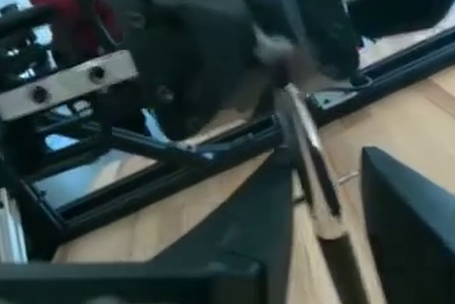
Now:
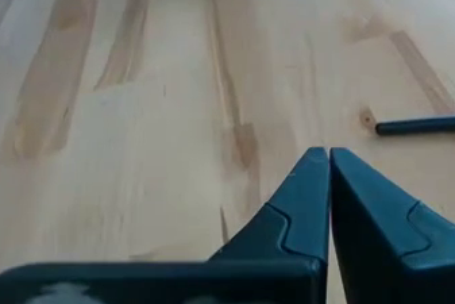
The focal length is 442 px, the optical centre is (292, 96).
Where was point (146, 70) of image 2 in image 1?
out of view
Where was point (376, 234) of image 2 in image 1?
on the gripper
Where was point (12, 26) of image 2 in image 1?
hidden
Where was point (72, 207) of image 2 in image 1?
out of view
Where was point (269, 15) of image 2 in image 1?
hidden
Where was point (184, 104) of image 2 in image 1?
out of view
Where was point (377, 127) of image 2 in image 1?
out of view
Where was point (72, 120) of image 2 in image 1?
out of view
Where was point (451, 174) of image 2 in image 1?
out of view
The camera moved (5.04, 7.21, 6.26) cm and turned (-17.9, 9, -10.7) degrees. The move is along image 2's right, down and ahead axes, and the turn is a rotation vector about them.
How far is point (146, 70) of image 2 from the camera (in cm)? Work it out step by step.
Match in image 1: out of view, so can't triangulate
Depth by eye ≈ 29.9 cm
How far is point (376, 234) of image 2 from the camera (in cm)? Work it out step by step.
Match in image 1: it moves with the camera, so can't triangulate
Depth by eye ≈ 6.8 cm
